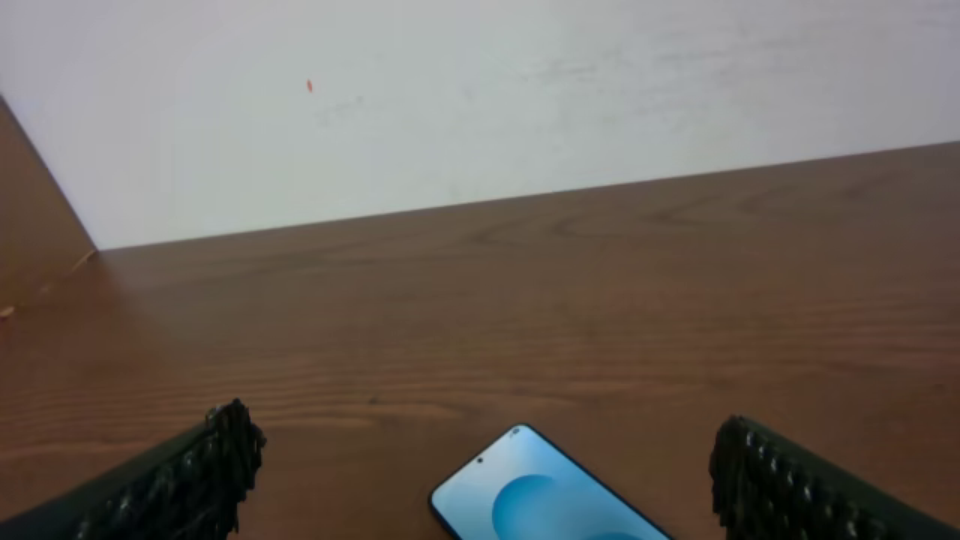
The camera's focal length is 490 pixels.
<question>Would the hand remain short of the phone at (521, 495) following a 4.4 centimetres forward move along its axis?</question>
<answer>yes</answer>
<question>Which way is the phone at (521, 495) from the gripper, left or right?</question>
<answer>right</answer>
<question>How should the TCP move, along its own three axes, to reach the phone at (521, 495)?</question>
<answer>right: 2.0 centimetres; down: 14.7 centimetres; forward: 10.7 centimetres</answer>
